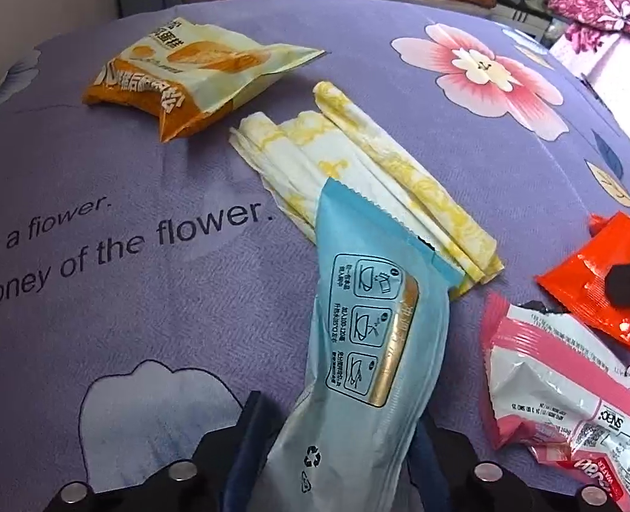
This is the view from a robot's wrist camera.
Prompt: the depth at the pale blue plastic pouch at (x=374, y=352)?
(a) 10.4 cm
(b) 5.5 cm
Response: a

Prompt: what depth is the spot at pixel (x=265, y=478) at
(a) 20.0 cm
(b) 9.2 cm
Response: b

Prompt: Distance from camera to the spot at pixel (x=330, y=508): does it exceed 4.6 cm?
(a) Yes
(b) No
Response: a

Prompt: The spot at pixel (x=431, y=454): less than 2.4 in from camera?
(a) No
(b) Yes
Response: a

